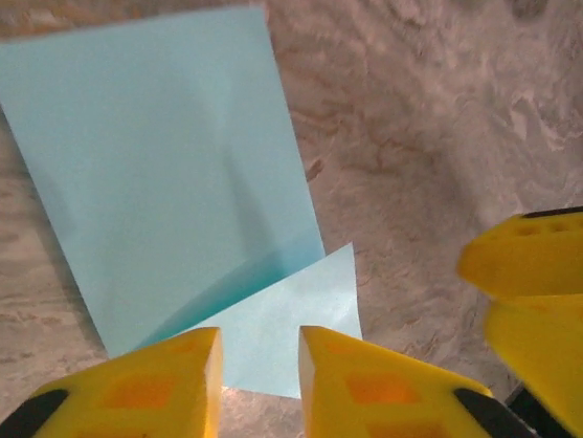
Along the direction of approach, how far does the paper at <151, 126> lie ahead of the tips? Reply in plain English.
Around 6.8 cm forward.
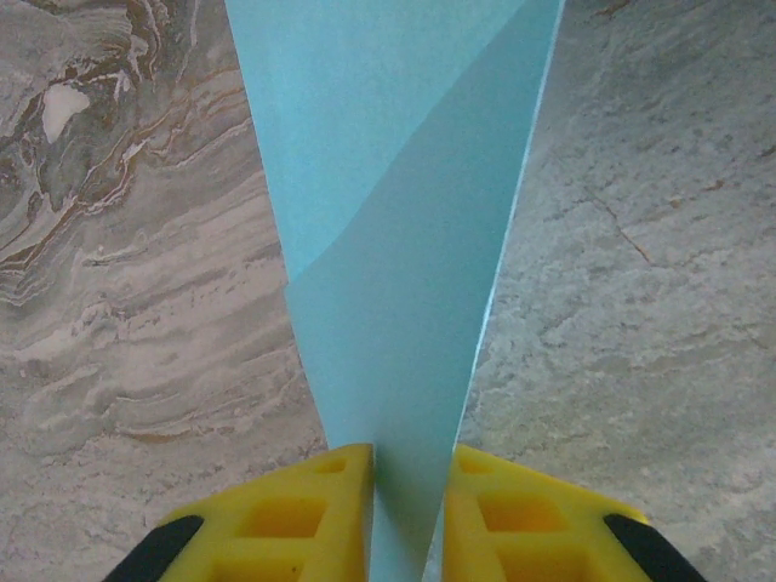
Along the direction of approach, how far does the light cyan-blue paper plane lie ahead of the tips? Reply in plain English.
Around 4.3 cm forward.
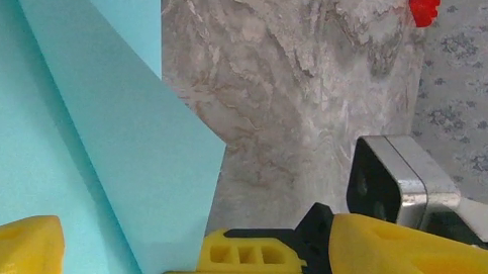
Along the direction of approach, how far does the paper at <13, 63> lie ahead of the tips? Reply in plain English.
Around 5.1 cm forward.
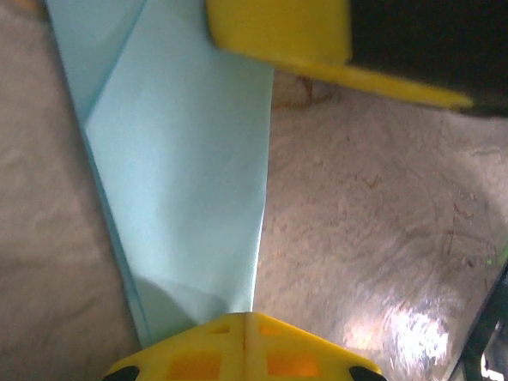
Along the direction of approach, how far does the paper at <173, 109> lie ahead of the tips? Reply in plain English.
Around 0.9 cm forward.
